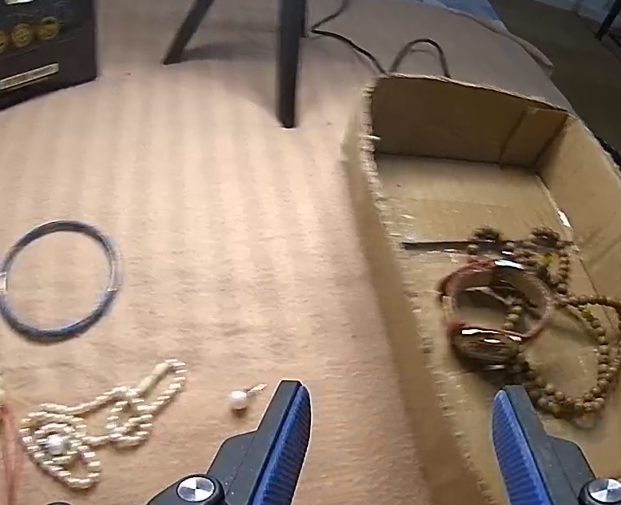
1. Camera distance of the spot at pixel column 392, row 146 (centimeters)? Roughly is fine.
33
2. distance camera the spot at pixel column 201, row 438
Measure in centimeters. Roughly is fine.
20
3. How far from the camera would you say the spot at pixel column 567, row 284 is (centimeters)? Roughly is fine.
29
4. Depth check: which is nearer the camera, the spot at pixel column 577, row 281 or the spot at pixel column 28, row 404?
spot at pixel column 28, row 404
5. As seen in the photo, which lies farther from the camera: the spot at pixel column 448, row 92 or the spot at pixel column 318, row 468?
spot at pixel column 448, row 92
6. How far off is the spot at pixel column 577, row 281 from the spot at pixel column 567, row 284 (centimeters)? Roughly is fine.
1
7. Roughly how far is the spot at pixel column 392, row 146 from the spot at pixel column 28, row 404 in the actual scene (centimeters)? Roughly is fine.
27
